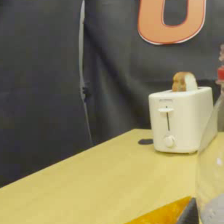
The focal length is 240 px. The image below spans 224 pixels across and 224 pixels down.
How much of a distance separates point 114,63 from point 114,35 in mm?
134

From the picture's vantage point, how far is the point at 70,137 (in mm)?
1046

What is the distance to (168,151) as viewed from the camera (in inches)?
23.06

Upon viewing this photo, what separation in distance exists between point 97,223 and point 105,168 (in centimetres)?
23.1

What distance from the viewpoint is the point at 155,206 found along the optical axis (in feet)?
1.131

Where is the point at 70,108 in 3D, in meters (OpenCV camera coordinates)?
(-0.187, -0.018, 1.047)

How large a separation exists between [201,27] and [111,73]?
0.426m

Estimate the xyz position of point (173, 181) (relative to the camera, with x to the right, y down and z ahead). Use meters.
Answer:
(0.106, 0.149, 0.424)

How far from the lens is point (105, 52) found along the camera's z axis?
3.316 feet

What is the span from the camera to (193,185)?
394 mm

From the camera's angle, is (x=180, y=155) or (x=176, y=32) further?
(x=176, y=32)

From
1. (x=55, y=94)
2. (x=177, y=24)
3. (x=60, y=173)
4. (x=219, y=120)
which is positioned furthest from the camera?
(x=55, y=94)

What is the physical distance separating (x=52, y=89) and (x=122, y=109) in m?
0.320

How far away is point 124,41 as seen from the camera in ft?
3.144

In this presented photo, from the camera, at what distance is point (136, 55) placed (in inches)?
36.59

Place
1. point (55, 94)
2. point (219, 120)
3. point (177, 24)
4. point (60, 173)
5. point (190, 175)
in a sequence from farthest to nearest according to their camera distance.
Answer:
point (55, 94) > point (177, 24) > point (60, 173) > point (190, 175) > point (219, 120)

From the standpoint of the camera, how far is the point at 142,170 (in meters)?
0.507

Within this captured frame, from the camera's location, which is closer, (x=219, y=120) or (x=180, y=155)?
(x=219, y=120)

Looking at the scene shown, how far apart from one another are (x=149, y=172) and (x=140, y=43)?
0.622 m

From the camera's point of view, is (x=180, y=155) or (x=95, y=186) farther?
(x=180, y=155)

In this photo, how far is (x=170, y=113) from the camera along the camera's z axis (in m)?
0.553

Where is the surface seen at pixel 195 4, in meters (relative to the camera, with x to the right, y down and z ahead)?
(0.268, -0.470, 0.788)

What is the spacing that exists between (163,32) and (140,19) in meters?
0.130
